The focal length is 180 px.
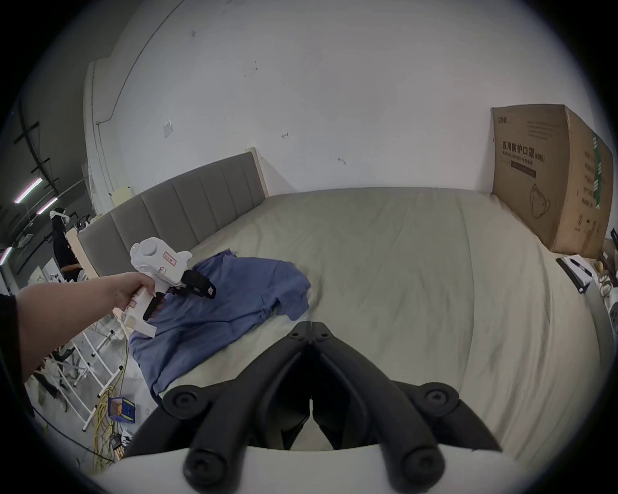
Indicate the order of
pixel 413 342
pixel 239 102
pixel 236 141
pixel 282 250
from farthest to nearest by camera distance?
pixel 236 141
pixel 239 102
pixel 282 250
pixel 413 342

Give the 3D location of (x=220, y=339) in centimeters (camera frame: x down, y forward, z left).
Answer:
(18.5, 31.1, 17.7)

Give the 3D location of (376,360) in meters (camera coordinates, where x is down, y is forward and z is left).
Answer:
(0.170, 0.229, -0.101)

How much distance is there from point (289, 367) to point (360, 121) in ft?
3.576

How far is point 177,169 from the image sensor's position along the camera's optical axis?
1576mm

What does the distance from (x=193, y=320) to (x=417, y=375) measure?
0.448 meters

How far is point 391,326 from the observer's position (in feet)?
0.890

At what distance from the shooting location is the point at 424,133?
2.342 feet

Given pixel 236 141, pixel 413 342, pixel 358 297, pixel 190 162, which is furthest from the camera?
pixel 190 162

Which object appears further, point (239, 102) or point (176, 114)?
point (176, 114)

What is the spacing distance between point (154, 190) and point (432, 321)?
1000 mm

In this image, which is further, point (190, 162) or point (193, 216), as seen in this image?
point (190, 162)

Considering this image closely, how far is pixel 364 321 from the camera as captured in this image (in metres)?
0.294

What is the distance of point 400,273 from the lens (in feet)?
1.218

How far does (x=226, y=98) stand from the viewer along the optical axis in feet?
3.196

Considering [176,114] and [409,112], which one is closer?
[409,112]

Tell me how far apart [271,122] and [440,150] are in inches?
40.22

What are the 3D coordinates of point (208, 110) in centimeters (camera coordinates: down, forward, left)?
(-112.1, 107.1, 82.3)

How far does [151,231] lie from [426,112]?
140.8 centimetres

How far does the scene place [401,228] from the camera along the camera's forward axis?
20.83 inches

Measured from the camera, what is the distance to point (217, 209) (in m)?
0.903

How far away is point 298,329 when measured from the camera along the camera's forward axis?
3.92 inches

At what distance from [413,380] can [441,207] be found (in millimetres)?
664
